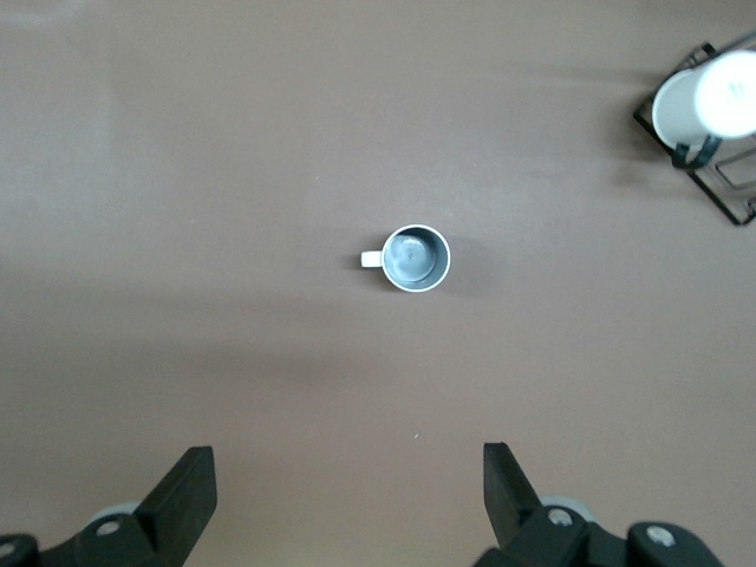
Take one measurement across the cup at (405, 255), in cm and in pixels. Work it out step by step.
Real span ~ 9.5 cm
Opposite edges: (392, 234), (428, 290)
Apparent span = sqrt((428 - 392)**2 + (290 - 234)**2) = 67 px
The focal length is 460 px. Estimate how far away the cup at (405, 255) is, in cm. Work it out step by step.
Distance = focal length * real span / apparent span = 460 * 9.5 / 67 = 65.2 cm
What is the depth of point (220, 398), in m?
0.66
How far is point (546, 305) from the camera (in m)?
0.65
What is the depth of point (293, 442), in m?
0.67
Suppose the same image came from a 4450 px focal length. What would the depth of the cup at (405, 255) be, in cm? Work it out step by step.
Distance = focal length * real span / apparent span = 4450 * 9.5 / 67 = 631.0 cm
